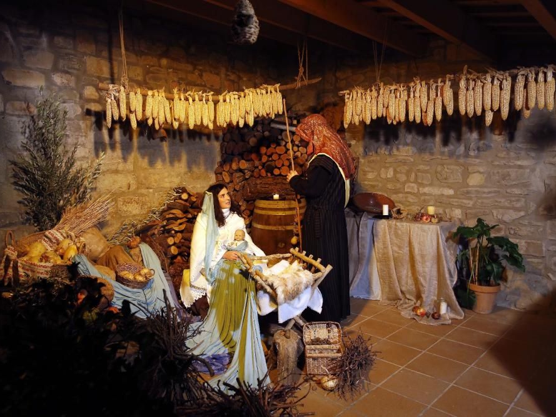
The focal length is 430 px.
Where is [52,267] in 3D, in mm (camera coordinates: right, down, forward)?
(-1621, 427, 3078)

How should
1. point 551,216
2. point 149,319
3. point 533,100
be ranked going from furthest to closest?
point 551,216, point 533,100, point 149,319

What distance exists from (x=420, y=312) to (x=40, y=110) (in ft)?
13.6

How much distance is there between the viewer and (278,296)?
3.05 metres

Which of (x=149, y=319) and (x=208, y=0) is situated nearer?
(x=149, y=319)

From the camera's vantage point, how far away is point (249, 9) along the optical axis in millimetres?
2267

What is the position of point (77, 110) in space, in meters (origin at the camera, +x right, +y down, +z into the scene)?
(-1.98, -0.97, 4.24)

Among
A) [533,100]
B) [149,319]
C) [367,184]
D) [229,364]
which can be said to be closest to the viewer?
[149,319]

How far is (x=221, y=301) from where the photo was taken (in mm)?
3484

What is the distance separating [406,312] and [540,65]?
283 centimetres

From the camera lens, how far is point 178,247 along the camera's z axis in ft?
15.5

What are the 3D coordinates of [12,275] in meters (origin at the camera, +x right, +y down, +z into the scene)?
(-1.98, 0.50, 3.19)

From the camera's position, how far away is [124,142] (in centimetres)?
465

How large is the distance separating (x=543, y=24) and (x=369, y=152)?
2625mm

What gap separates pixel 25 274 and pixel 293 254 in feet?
6.73

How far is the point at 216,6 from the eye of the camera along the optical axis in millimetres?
4410

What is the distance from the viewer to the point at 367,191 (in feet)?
18.7

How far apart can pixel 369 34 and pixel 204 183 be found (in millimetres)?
2645

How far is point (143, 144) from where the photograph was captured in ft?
15.8

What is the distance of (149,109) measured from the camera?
4.07 metres

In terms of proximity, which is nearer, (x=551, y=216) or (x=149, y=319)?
(x=149, y=319)

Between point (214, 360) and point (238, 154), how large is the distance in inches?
117

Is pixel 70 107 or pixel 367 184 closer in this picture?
pixel 70 107
